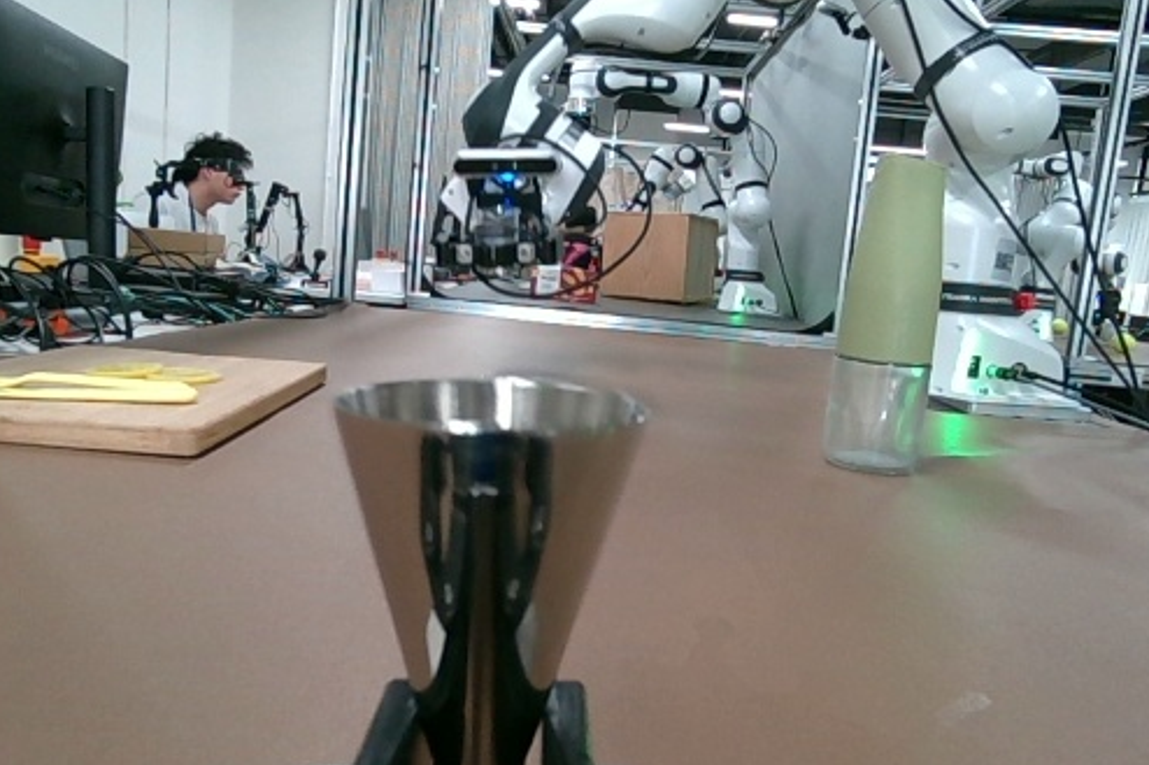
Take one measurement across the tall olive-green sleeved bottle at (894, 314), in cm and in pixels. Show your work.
True size ≈ 6.6 cm
Opposite edges: (844, 307), (936, 321)
Size in pixels = √((936 − 844)² + (321 − 307)²) = 93 px
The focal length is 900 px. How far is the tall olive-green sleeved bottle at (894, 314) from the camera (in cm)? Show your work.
Depth = focal length × true size / size in pixels = 900 × 6.6 / 93 = 63.9 cm
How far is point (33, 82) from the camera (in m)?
1.27
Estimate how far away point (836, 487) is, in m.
0.61
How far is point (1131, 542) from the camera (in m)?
0.53
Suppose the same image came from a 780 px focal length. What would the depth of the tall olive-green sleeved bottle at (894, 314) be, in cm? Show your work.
Depth = focal length × true size / size in pixels = 780 × 6.6 / 93 = 55.4 cm
